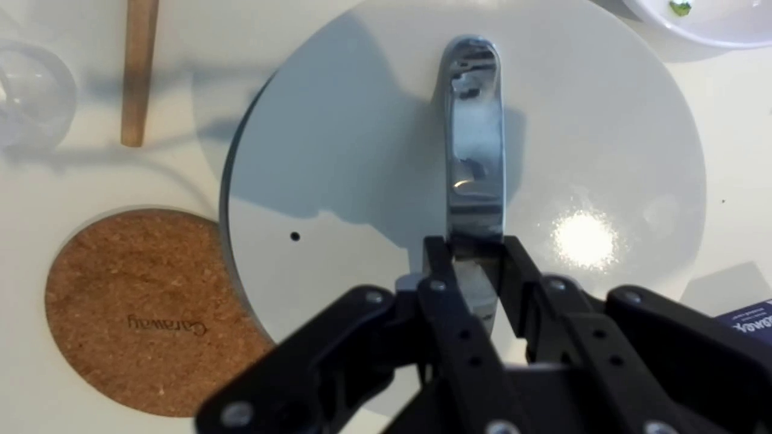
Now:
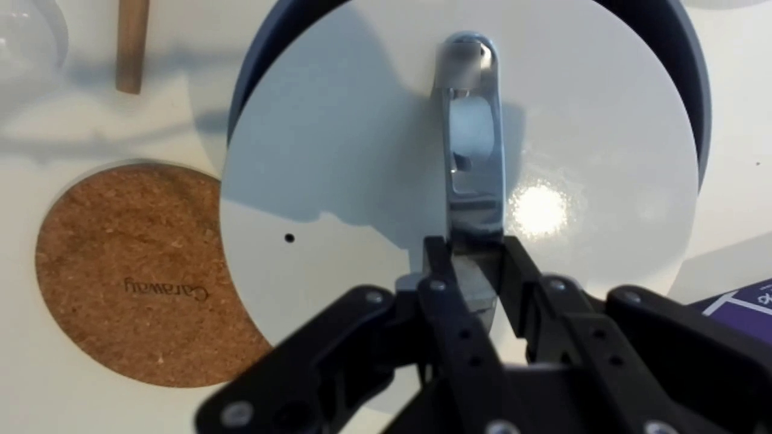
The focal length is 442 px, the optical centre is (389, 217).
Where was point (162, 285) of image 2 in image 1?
[163, 321]
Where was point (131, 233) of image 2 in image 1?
[134, 273]
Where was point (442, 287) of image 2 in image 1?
on the gripper
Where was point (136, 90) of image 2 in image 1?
[139, 143]
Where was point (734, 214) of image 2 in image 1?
[701, 248]
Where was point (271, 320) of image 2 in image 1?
hidden
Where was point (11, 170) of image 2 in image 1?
[23, 217]
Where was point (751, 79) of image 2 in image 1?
[709, 125]
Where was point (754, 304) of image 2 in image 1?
hidden
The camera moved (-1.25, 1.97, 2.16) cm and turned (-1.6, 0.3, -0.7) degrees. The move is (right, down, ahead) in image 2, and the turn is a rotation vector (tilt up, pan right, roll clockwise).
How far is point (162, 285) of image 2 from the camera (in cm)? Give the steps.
Match in image 1: (163, 321)
Lens distortion: small
Without the rotation = (163, 321) rotated by (1.6, -0.3, 0.7) degrees = (160, 306)
Shift in y = 306 - 285 = 21 px
Pixels from centre = 306 - 217 = 89 px
Depth = (focal length * move down - pixels from centre * move ahead) / shift = (442 * 1.97 - 89 * 2.16) / 21 = (870.74 - 192.24) / 21 = 678.5 / 21 = 32.3 cm
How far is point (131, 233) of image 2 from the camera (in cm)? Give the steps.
Match in image 1: (134, 273)
Lens distortion: small
Without the rotation = (134, 273) rotated by (1.6, -0.3, 0.7) degrees = (131, 258)
Shift in y = 258 - 233 = 25 px
Pixels from centre = 258 - 217 = 41 px
Depth = (focal length * move down - pixels from centre * move ahead) / shift = (442 * 1.97 - 41 * 2.16) / 25 = (870.74 - 88.56) / 25 = 782.18 / 25 = 31.3 cm
